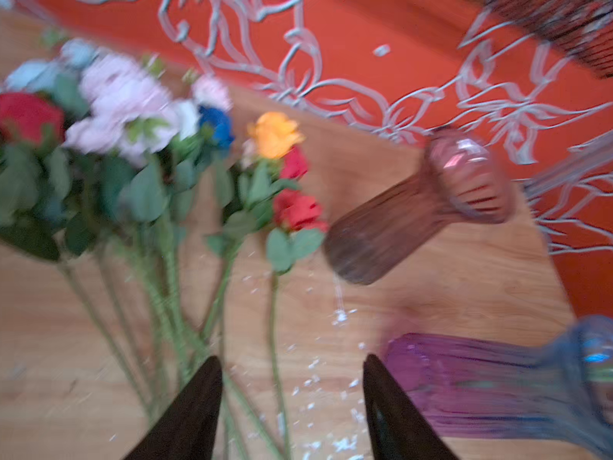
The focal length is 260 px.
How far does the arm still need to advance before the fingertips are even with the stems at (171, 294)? Roughly 0.153 m
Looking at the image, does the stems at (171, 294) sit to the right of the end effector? No
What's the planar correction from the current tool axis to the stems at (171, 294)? 0.124 m left / 0.101 m down
